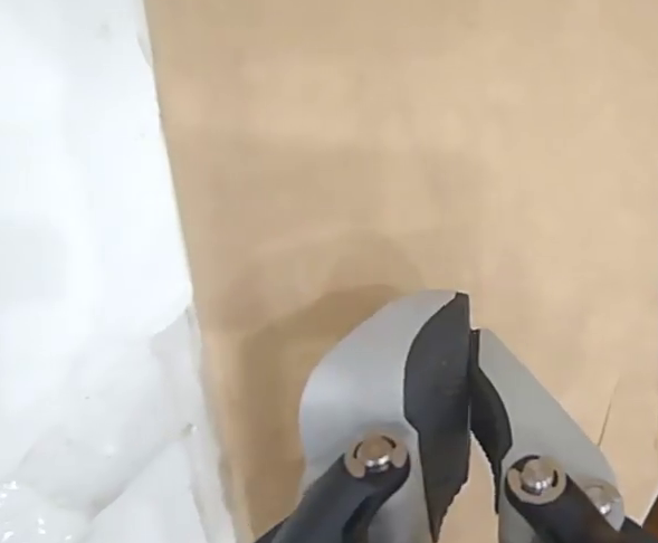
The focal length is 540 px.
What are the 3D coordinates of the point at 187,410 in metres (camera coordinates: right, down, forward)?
(-0.070, 0.069, 0.281)

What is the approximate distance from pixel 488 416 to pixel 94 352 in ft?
0.728

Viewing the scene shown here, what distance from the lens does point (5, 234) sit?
0.265 meters

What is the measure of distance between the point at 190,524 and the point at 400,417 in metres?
0.238

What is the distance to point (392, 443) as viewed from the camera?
0.286 feet

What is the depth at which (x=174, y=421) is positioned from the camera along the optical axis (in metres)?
0.281

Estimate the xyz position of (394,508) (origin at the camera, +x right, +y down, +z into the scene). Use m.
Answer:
(0.010, 0.039, 0.084)

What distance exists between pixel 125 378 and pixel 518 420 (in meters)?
0.225

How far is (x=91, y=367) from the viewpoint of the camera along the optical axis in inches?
10.82

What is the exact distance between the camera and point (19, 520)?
0.918 ft

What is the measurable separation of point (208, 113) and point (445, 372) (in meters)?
0.070

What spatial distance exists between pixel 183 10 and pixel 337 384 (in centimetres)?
7.7

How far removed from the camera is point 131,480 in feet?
0.927

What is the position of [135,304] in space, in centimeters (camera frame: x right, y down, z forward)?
(-8.8, 1.6, 27.3)

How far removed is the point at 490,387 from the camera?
0.342ft

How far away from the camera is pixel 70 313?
10.67 inches

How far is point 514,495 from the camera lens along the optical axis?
7.6 centimetres

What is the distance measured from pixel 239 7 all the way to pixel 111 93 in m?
0.166
